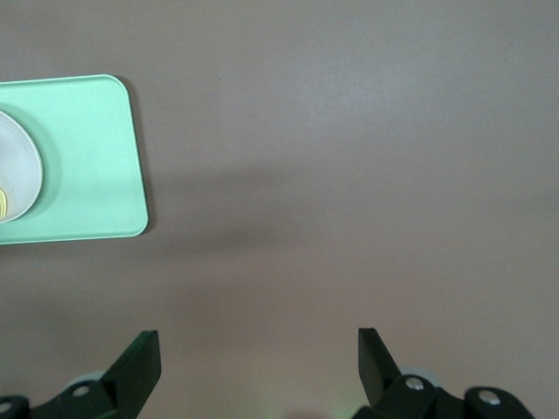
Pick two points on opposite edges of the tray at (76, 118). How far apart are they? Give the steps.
Physical size ≈ 26.8 cm
Opposite edges: (65, 78), (74, 239)
Apparent size = √((74 − 65)² + (239 − 78)²) = 161 px
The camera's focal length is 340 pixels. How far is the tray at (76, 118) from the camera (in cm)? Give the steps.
Depth = focal length × physical size ÷ apparent size = 340 × 26.8 ÷ 161 = 56.6 cm
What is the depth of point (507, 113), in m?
0.522
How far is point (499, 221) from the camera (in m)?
0.563
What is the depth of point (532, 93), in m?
0.515
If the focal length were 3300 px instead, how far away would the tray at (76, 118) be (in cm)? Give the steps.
Depth = focal length × physical size ÷ apparent size = 3300 × 26.8 ÷ 161 = 549.3 cm
